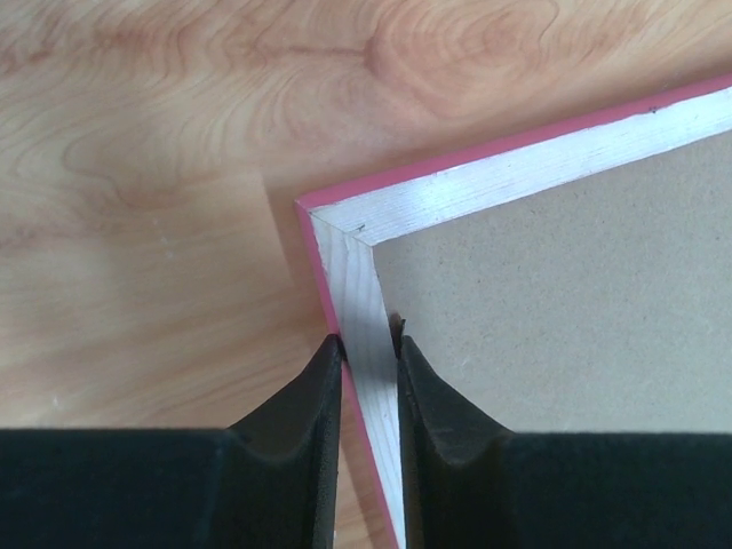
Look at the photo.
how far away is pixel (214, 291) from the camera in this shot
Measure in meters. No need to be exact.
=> Roughly 0.14 meters
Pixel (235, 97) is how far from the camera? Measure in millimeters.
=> Roughly 125 millimeters
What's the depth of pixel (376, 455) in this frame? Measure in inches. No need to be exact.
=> Roughly 6 inches
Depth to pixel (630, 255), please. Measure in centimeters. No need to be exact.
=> Roughly 18 centimeters
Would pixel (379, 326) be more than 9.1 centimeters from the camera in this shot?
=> Yes
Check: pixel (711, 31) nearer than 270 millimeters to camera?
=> Yes
